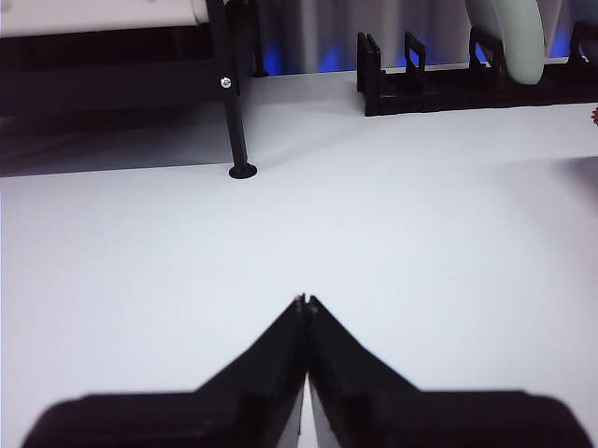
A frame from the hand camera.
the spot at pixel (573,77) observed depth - 561 mm
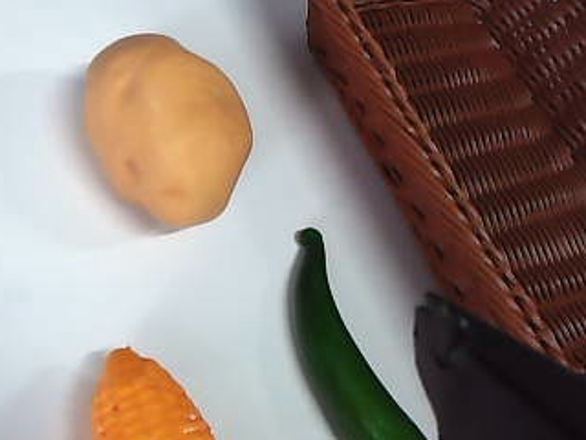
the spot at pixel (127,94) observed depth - 327 mm
